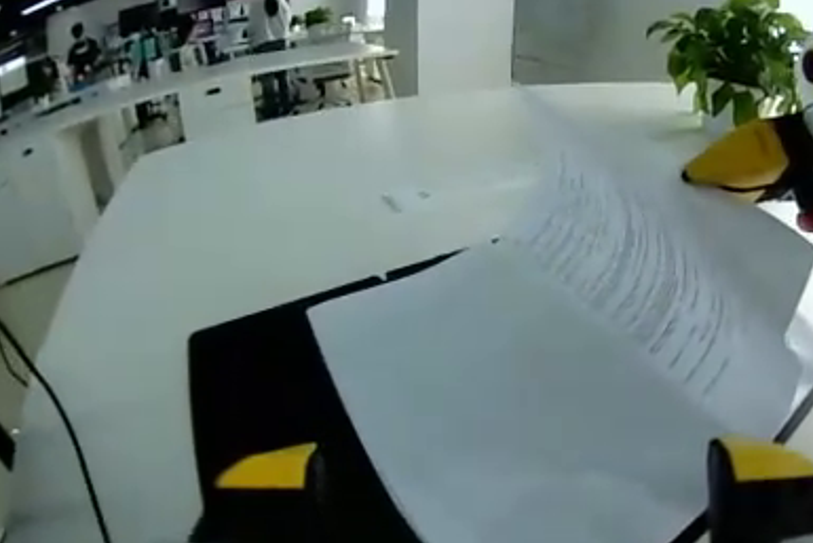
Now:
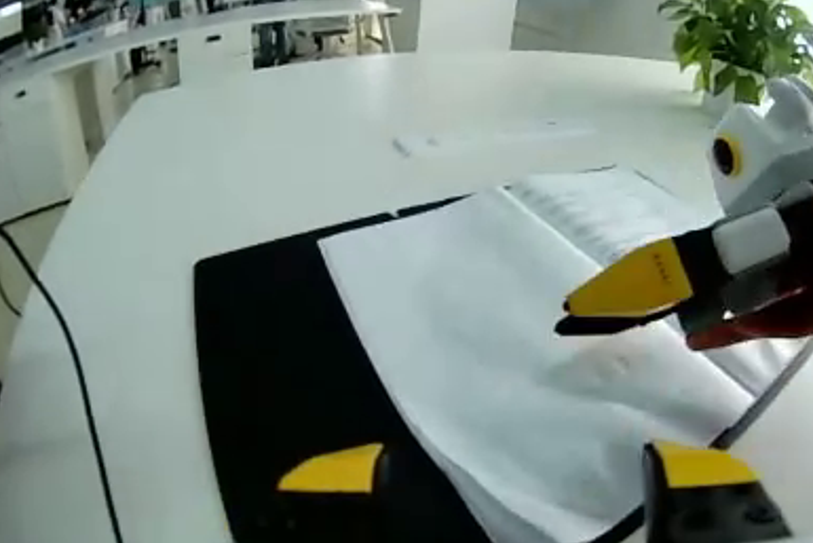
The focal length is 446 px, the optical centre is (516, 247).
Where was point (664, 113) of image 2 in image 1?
[664, 140]
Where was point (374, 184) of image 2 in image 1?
[365, 244]
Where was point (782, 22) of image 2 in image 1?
[775, 31]
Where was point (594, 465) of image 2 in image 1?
[586, 535]
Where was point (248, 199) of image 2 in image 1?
[241, 266]
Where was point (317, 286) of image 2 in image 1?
[307, 357]
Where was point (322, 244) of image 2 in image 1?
[310, 312]
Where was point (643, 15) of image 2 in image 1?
[635, 39]
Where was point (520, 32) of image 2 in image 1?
[519, 65]
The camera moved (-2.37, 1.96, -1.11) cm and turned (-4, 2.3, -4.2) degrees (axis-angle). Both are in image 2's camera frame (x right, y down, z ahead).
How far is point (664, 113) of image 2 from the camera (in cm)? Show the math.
Same point in image 1: (664, 140)
Lens distortion: too large to triangulate
Estimated depth ≈ 81.7 cm
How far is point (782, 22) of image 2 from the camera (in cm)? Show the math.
Same point in image 1: (775, 31)
Lens distortion: too large to triangulate
Estimated depth ≈ 72.2 cm
